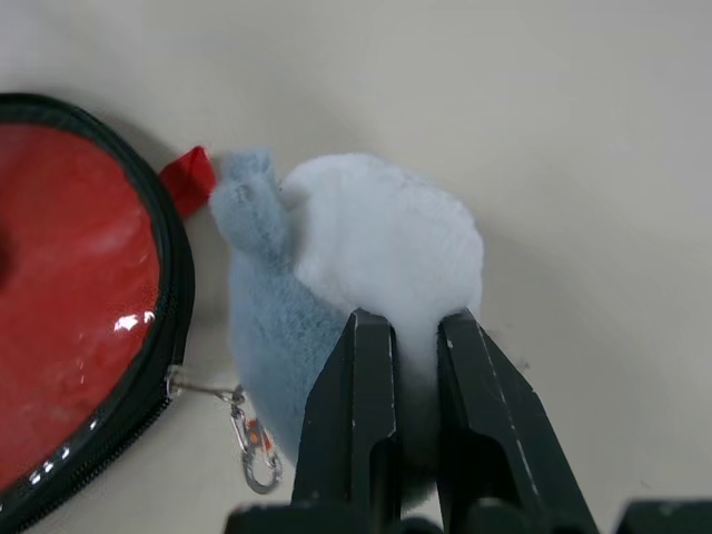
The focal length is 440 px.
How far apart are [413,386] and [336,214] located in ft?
0.129

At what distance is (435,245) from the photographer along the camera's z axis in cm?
8.6

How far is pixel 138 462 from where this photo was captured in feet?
0.575

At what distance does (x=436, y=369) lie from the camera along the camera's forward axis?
0.078 metres

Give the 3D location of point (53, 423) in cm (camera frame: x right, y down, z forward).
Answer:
(-11.1, 5.9, 16.3)

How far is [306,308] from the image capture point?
0.308 feet

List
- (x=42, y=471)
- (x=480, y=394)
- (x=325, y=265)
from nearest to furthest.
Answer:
(x=480, y=394)
(x=325, y=265)
(x=42, y=471)

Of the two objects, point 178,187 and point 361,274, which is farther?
point 178,187

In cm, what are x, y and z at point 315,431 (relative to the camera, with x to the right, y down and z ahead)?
(-0.5, 2.3, 6.2)

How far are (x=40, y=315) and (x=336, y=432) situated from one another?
0.169 m

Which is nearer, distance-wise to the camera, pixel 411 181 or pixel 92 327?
pixel 411 181

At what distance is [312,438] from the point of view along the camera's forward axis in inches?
2.39

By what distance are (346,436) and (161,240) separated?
0.142 metres

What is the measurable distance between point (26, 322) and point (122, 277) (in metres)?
0.043

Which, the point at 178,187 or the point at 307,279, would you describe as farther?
the point at 178,187

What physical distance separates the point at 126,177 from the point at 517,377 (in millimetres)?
175

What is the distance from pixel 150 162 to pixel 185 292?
0.225 feet

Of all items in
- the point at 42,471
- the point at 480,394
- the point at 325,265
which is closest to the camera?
the point at 480,394

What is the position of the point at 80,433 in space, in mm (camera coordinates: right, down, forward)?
(-100, 62, 161)

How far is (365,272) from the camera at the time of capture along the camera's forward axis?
0.088 metres

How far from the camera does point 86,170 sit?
0.617ft

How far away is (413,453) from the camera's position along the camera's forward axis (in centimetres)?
7.5

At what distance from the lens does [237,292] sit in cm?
10.4
